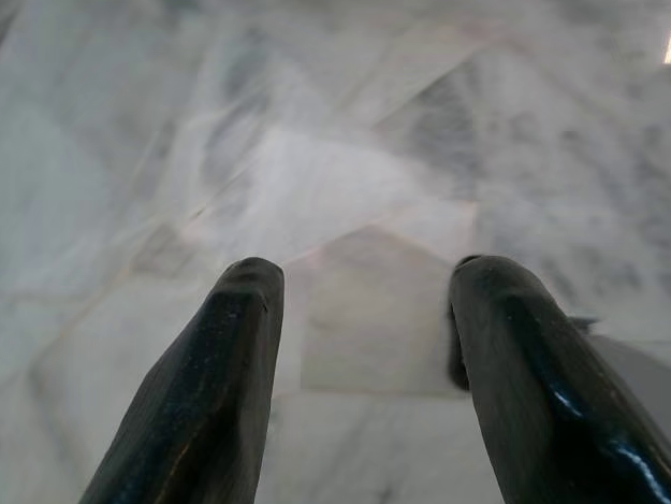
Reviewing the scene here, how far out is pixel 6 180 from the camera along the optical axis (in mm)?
820

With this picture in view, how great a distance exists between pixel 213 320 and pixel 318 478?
0.656 meters

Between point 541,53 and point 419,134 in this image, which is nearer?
point 419,134

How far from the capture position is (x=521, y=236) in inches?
24.85

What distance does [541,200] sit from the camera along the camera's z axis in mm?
638

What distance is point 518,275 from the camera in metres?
0.080

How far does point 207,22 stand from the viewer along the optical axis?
30.81 inches

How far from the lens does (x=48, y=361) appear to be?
740mm

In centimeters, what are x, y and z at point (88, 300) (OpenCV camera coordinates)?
(-41.6, 8.1, 72.9)

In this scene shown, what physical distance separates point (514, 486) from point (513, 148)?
670mm

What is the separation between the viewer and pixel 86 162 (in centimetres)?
79.1

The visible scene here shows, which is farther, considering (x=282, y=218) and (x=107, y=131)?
(x=107, y=131)

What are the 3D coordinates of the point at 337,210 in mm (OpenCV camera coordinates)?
(4, -63, 660)

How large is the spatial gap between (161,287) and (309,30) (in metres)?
0.506

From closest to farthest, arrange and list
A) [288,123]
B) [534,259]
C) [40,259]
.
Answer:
1. [534,259]
2. [288,123]
3. [40,259]

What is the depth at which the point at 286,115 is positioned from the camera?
0.698 metres

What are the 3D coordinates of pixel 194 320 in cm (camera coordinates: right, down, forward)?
(-2.2, 1.1, 6.9)

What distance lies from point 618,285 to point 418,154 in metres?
0.344

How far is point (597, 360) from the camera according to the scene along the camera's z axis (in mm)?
62

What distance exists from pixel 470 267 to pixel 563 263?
1.989 feet

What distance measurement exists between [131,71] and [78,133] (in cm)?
15.2

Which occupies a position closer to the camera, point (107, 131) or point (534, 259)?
point (534, 259)

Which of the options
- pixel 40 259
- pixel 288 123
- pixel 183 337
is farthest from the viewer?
pixel 40 259
